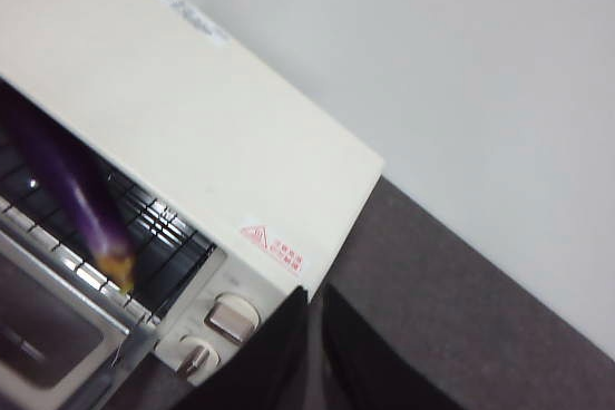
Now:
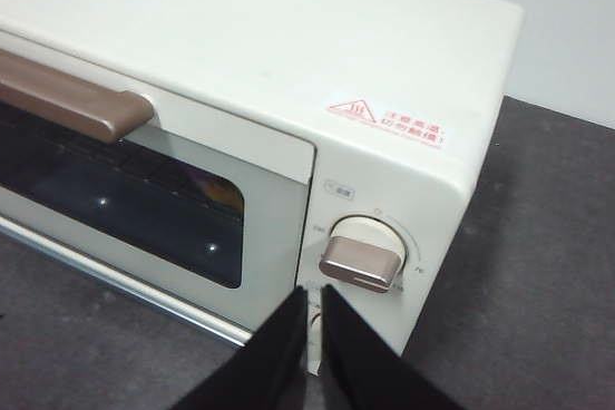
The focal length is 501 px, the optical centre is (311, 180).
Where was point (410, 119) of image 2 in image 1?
[287, 249]
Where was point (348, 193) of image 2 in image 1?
[236, 283]
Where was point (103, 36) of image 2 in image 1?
[103, 128]
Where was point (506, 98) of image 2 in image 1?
hidden
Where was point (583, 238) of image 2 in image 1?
[381, 299]
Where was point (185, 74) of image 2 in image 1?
[157, 179]
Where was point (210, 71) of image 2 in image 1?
[173, 180]
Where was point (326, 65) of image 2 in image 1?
[248, 190]
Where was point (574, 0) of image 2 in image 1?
[437, 123]
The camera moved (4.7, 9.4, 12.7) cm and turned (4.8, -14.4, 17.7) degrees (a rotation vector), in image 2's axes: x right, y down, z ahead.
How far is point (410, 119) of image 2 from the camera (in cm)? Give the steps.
Same point in image 1: (287, 249)
Lens distortion: small
With the camera's turn undone = (287, 249) rotated by (-4.8, 14.4, -17.7) degrees = (443, 279)
Shift in y = 279 − 119 = 160 px
Pixels from centre = 279 − 180 = 99 px
Depth = (focal length × move down − pixels from centre × move ahead) / shift = (501 × 9.4 − 99 × 12.7) / 160 = (4709.4 − 1257.3) / 160 = 3452.1 / 160 = 21.6 cm
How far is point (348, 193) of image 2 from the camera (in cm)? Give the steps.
Same point in image 1: (236, 283)
Lens distortion: small
With the camera's turn undone = (236, 283) rotated by (-4.8, 14.4, -17.7) degrees = (403, 326)
Shift in y = 326 − 193 = 133 px
Pixels from centre = 326 − 180 = 146 px
Depth = (focal length × move down − pixels from centre × move ahead) / shift = (501 × 9.4 − 146 × 12.7) / 133 = (4709.4 − 1854.2) / 133 = 2855.2 / 133 = 21.5 cm
